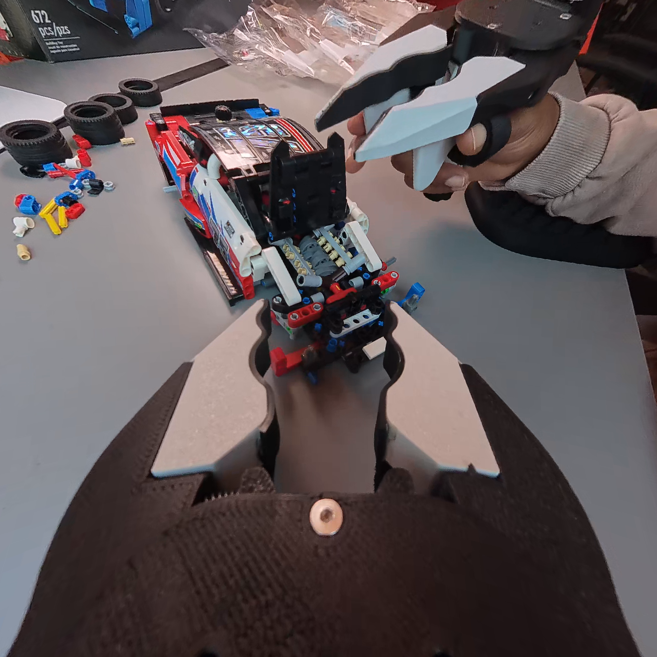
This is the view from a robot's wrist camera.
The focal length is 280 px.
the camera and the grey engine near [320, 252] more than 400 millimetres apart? Nope
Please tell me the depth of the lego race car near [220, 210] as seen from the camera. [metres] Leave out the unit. 0.182
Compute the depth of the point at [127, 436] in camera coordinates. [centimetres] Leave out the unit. 6.8
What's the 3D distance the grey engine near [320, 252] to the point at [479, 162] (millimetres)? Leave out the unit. 123
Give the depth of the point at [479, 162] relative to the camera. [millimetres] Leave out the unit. 185
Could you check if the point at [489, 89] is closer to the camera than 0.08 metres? Nope
